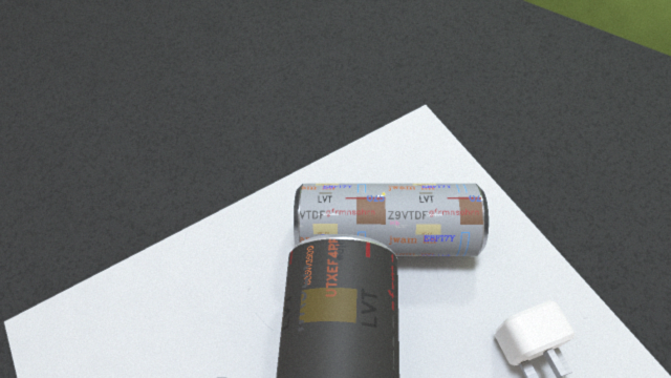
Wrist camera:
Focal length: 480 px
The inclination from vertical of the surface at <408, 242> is 27 deg.
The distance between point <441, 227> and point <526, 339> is 8.6 centimeters.
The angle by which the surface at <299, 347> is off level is 35 deg.
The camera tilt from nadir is 30 deg.
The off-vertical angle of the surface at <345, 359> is 82 deg.
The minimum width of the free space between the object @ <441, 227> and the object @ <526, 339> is 4.8 centimeters.
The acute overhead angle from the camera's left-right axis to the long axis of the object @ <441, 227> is 1 deg.
